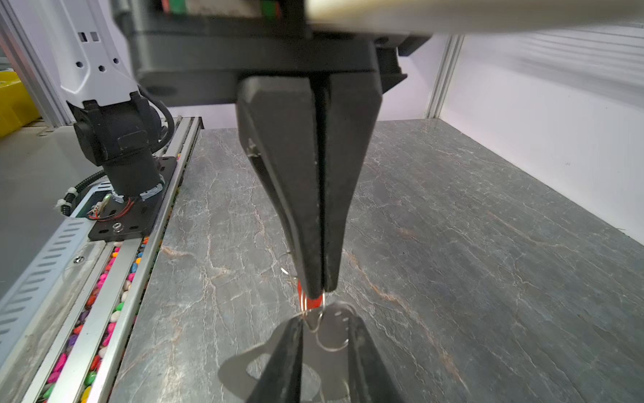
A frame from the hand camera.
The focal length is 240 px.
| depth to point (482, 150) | 599 millimetres |
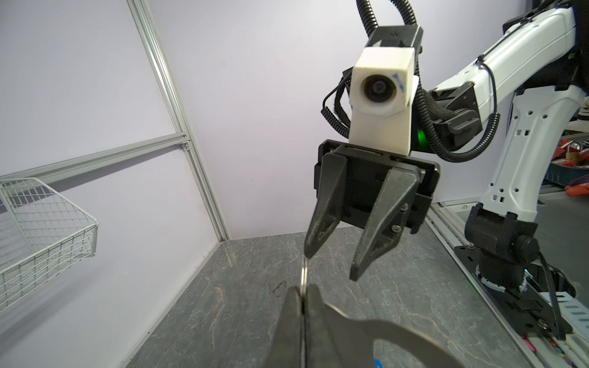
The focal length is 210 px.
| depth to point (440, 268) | 463 millimetres |
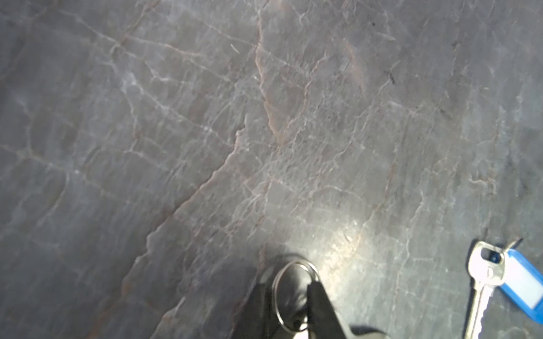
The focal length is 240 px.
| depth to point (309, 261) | 108 millimetres |
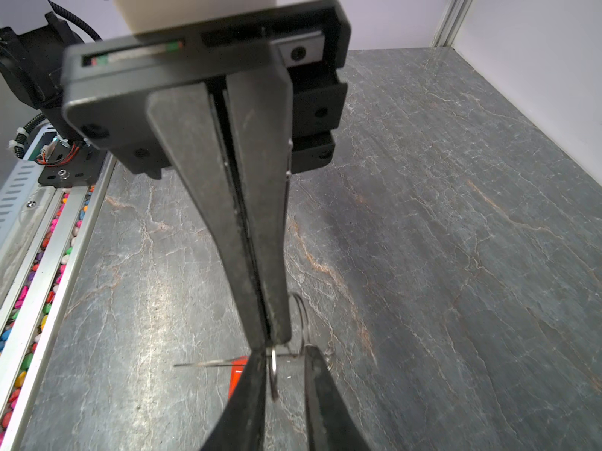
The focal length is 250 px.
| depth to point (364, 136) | 423 millimetres |
